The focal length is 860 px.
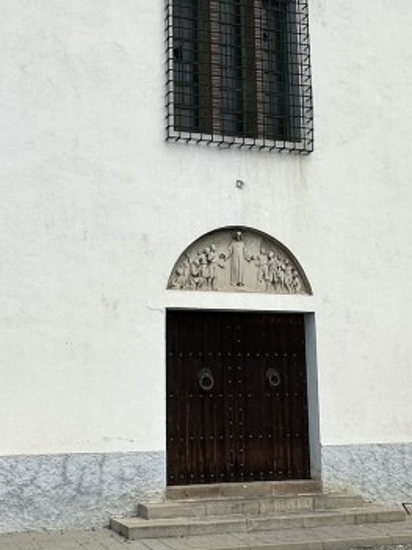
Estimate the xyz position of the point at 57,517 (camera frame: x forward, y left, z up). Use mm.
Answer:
(9382, 1610, -2583)

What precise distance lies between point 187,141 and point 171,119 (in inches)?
13.0

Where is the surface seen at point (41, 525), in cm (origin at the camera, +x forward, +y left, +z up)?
(931, 177, -265)

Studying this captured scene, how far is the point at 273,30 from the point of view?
11.4 m

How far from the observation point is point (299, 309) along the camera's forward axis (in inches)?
427

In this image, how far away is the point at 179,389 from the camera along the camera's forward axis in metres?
10.5

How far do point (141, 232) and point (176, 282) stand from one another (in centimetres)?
75

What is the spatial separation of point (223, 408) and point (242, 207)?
8.07 feet

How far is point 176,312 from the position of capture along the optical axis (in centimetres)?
1049

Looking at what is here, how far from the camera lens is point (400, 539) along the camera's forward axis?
375 inches

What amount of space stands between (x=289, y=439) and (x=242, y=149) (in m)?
3.63

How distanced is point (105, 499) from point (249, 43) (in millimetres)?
5916

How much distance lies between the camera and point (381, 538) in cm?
941

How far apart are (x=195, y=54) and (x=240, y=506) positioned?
18.0ft

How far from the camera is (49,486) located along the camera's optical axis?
9348 mm

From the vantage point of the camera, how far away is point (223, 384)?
10763 mm

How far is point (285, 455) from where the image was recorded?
35.8ft

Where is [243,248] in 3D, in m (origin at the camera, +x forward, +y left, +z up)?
(10.66, -0.45, 0.34)
